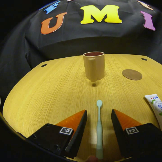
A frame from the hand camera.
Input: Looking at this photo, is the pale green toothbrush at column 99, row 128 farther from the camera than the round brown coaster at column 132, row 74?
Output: nope
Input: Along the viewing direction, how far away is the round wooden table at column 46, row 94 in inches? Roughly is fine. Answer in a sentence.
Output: The estimated depth of the round wooden table at column 46, row 94 from the camera is 9 inches.
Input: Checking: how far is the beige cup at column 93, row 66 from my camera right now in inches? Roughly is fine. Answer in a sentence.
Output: The estimated depth of the beige cup at column 93, row 66 from the camera is 8 inches.
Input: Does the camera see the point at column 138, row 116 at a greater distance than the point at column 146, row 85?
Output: nope
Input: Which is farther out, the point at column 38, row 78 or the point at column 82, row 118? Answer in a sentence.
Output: Comparing the point at column 82, row 118 and the point at column 38, row 78, the more distant object is the point at column 38, row 78.
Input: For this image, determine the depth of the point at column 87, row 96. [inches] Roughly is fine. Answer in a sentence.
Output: Measured from the camera, the point at column 87, row 96 is 8 inches away.
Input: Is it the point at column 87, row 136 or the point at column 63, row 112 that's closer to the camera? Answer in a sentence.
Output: When the point at column 87, row 136 and the point at column 63, row 112 are compared by distance to the camera, the closer is the point at column 87, row 136.
